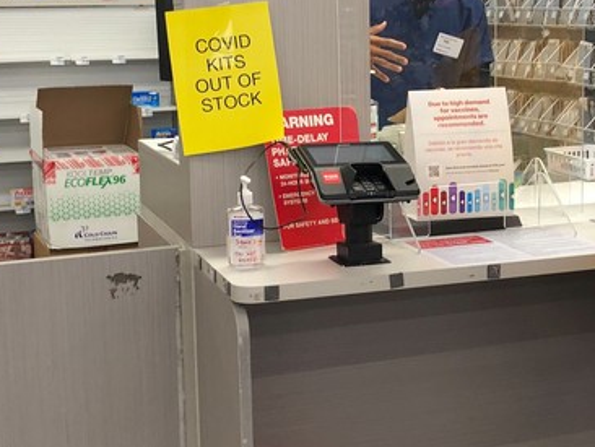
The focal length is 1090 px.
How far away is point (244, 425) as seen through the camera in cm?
194

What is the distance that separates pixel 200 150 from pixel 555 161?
1.02 m

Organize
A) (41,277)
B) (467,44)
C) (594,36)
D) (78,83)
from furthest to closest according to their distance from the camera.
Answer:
(78,83) → (594,36) → (467,44) → (41,277)

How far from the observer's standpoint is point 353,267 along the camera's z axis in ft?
6.71

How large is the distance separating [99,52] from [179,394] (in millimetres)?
3525

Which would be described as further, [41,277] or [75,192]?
[75,192]

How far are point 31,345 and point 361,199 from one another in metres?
0.71

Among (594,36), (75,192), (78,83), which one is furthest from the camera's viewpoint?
(78,83)

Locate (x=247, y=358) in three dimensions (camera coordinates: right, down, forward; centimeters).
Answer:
(-8, 23, 192)

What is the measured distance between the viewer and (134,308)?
7.38 ft

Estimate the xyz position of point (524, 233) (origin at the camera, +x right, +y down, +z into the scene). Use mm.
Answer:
(486, 21, 2305)

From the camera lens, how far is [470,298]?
2.42m

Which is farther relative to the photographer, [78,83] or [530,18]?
[78,83]

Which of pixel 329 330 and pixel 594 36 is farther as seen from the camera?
pixel 594 36

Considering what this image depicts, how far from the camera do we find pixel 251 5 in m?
2.17

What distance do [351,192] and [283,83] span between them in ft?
1.11

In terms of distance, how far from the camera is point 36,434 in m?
2.21

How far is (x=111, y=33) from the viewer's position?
5.53 meters

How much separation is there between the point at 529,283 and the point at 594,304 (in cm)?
19

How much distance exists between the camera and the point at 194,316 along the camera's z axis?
2242 mm

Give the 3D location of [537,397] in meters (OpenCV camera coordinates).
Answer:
(0.56, 0.41, 2.52)

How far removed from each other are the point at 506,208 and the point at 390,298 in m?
0.32

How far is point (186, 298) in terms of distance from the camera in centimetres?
227
